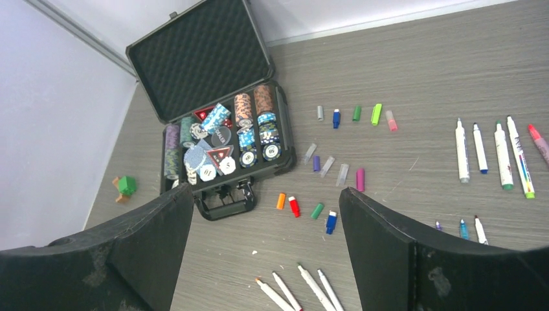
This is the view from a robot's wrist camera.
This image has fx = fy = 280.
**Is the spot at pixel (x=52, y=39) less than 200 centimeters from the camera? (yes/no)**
Yes

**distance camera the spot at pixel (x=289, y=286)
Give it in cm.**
Around 50.1 centimeters

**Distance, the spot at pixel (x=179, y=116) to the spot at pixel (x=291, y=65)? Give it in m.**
Around 0.309 meters

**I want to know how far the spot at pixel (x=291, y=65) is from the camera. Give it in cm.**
Around 68.0 centimeters

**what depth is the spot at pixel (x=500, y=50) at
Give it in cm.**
Around 47.8 centimeters

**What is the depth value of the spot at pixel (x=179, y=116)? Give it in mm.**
Around 714 millimeters

